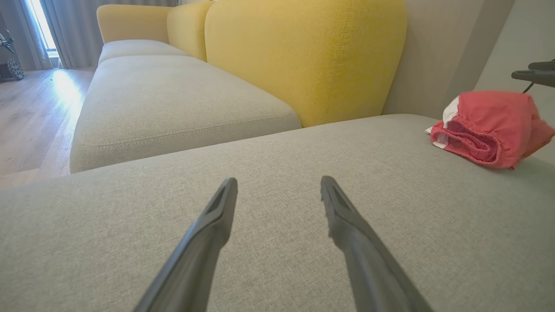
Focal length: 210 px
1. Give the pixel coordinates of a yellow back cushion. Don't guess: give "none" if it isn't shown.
(x=304, y=56)
